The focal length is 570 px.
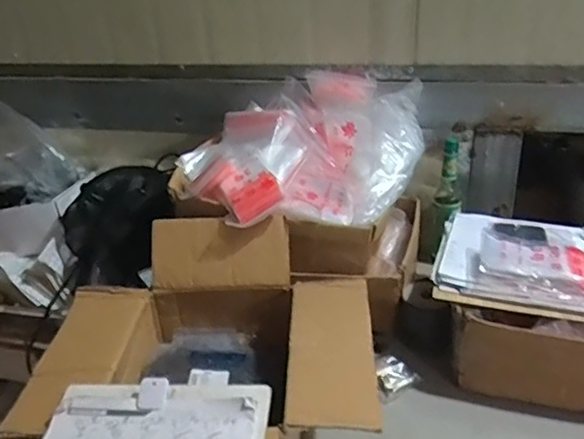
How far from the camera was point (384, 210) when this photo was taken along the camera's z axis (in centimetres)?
85.7

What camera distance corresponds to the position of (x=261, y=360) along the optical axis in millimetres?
754

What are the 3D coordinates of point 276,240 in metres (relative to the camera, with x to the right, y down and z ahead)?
(-0.021, 0.030, 0.797)

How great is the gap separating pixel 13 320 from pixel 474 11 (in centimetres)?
101.8

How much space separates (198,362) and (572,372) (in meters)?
0.479

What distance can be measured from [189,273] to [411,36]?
533 mm

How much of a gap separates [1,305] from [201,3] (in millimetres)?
646

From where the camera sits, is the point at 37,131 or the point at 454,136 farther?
the point at 37,131

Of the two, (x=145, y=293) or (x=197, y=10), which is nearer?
(x=145, y=293)

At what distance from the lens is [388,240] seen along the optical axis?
1023 mm

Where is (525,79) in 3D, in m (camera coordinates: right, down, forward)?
(0.376, -0.225, 0.910)

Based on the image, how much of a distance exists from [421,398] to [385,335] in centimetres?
12.5

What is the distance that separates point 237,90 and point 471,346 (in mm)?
599

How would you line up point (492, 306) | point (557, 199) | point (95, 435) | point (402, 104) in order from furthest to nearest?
point (557, 199) → point (402, 104) → point (492, 306) → point (95, 435)

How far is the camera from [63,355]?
67.7cm

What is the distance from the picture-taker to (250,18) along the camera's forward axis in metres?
0.992

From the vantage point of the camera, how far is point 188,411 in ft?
1.897

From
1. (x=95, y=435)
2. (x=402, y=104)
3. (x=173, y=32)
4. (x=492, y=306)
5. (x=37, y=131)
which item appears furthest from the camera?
(x=37, y=131)

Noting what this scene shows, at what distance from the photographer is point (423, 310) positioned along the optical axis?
825mm

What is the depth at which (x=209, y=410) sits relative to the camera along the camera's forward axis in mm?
575

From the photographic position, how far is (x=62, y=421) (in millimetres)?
577

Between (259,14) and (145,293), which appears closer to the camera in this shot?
(145,293)

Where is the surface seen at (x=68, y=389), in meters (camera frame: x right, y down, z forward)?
(-0.243, 0.184, 0.613)
